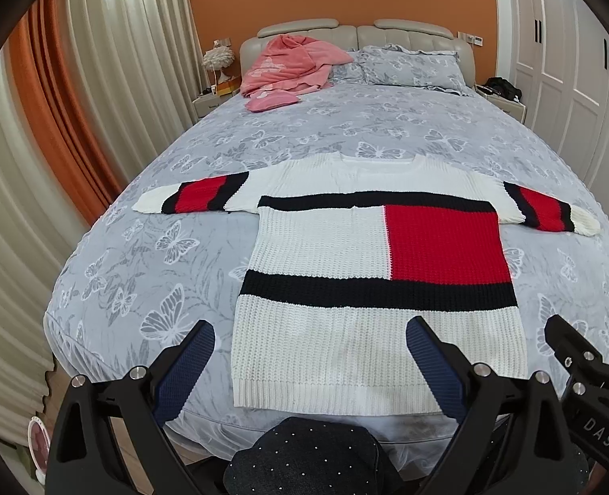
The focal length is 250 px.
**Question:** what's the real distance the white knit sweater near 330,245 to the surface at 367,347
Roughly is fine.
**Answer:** 174 mm

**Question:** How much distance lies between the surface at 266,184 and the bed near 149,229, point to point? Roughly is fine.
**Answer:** 304 mm

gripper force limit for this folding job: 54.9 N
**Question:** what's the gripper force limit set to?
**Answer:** 54.9 N

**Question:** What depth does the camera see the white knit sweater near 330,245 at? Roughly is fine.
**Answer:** 394 mm

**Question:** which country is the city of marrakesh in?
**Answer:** marrakesh is in morocco.

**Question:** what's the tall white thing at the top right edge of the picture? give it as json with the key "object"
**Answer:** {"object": "wardrobe"}

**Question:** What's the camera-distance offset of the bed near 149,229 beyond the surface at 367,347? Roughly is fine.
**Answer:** 227 mm

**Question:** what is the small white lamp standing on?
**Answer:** the nightstand left of the bed

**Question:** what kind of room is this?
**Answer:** a bedroom

